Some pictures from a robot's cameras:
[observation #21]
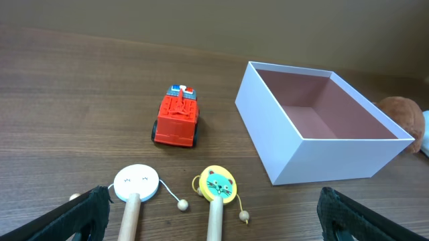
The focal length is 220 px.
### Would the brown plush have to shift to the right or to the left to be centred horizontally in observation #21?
Left

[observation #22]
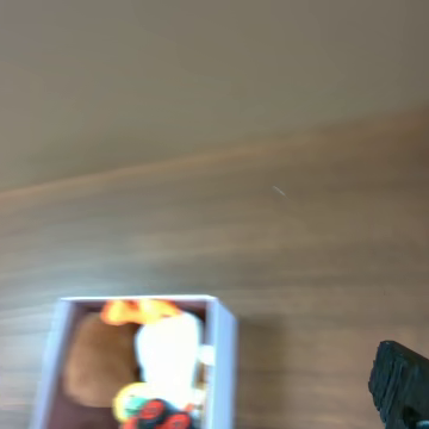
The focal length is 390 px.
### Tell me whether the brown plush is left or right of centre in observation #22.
Left

